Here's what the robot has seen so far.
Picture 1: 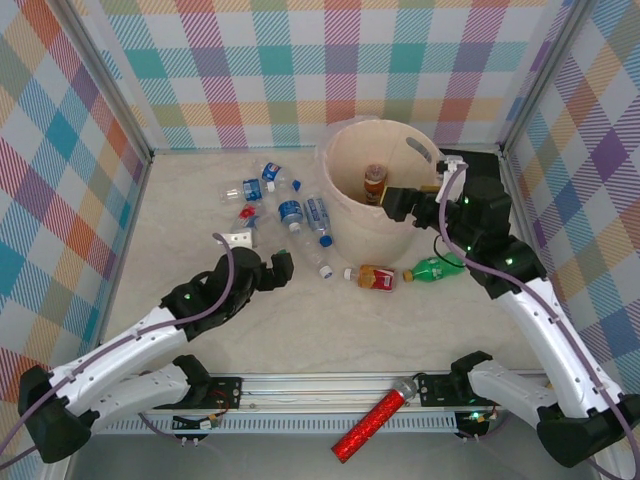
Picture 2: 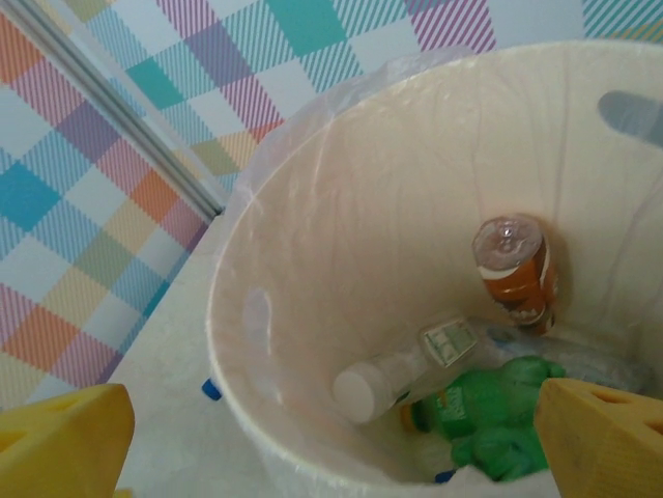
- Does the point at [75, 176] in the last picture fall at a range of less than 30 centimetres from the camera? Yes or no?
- No.
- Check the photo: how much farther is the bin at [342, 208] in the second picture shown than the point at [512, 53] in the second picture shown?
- 7.8 centimetres.
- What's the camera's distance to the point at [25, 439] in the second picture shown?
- 6.6 centimetres.
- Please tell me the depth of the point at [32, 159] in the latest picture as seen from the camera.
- 69.8 centimetres.
